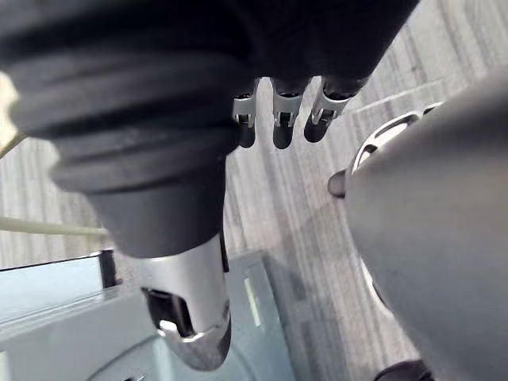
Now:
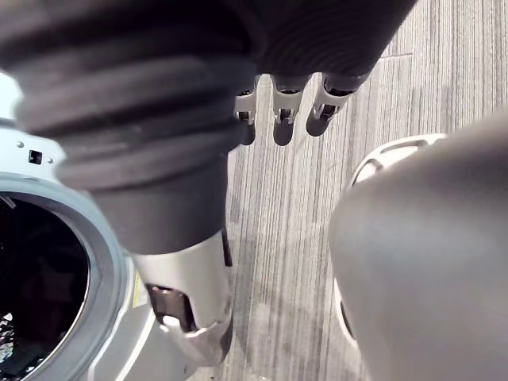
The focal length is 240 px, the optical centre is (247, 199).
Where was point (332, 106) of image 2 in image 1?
on the gripper
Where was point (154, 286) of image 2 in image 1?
on the gripper
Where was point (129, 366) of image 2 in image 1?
out of view
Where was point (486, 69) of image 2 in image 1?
out of view
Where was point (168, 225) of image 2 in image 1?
on the gripper
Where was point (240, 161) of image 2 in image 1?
[283, 229]
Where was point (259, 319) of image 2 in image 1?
out of view
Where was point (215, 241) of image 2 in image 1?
on the gripper
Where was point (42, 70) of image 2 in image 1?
on the gripper
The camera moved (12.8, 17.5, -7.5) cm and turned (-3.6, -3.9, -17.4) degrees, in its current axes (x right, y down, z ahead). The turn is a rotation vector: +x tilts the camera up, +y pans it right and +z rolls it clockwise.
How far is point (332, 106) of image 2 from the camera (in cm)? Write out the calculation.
Match in image 1: it moves with the camera, so can't triangulate
Depth by eye ≈ 14.9 cm
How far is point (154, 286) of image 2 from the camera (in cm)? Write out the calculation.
Match in image 1: it moves with the camera, so can't triangulate
Depth by eye ≈ 6.1 cm
